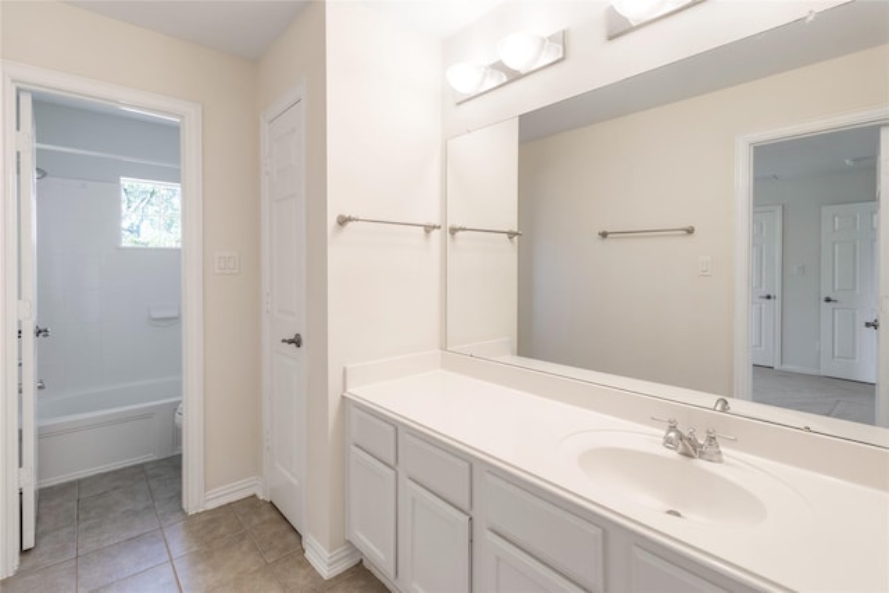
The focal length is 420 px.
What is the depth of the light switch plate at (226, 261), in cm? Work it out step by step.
Endpoints: (214, 264), (239, 264)
Real span: about 13.5 cm
Span in the image = 239 - 214 = 25 px
Depth = focal length * real span / span in the image = 420 * 13.5 / 25 = 226.8 cm
